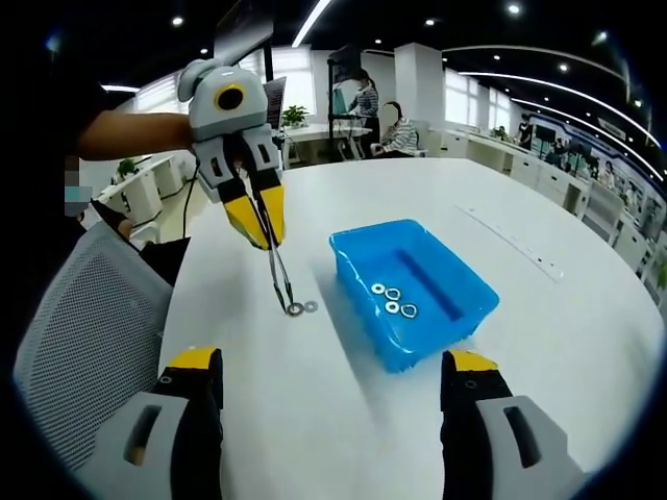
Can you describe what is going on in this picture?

A grey and yellow gripper holding tweezers is reaching toward small metal rings on a white table, beside a blue plastic tray that has more rings in it. Two more yellow-tipped gripper fingers show at the bottom of the view. Behind the table is a bright office with desks, plants and several people.

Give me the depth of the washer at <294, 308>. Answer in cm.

about 23.8 cm

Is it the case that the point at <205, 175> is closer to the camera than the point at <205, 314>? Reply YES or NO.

YES

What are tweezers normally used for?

They are used for picking up and placing small objects.

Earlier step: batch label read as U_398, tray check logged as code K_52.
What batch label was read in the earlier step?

U_398

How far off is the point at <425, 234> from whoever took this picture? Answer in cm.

about 26.1 cm

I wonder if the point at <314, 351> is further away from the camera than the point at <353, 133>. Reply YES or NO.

NO

